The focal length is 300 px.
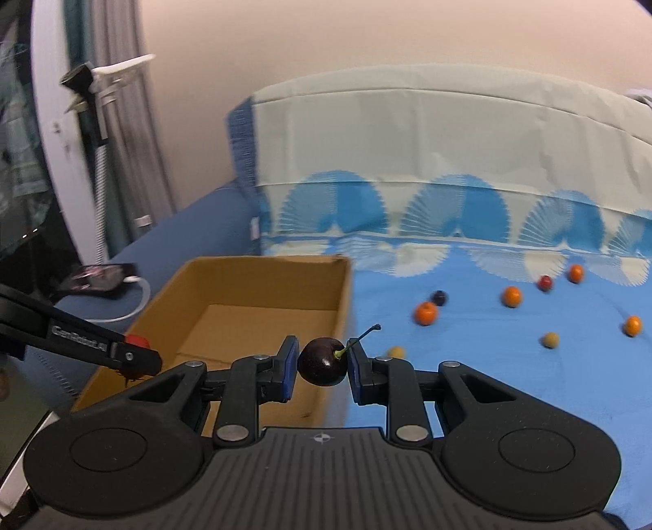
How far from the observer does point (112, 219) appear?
786 mm

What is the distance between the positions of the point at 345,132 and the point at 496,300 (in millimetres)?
485

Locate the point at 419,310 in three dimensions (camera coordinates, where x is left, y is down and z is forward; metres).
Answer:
(-0.159, 0.063, 0.489)

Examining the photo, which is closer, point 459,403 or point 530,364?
point 459,403

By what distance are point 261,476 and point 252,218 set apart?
726 millimetres

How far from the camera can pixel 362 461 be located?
49 millimetres

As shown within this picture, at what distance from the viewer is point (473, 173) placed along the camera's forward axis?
0.605 m

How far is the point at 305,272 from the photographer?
480 millimetres

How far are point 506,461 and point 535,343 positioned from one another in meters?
0.480

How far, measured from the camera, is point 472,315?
0.482 m

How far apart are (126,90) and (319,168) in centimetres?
75.3

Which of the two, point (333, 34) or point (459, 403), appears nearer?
point (459, 403)

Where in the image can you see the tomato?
(137, 341)

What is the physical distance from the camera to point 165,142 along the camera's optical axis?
3.194ft

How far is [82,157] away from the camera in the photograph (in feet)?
2.373

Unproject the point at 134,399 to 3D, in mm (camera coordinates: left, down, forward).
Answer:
(52, 35, 67)

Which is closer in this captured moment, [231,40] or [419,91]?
[419,91]

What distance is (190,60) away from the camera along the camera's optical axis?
2.541 ft

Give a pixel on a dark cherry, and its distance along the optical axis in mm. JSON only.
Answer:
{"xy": [322, 362], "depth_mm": 130}
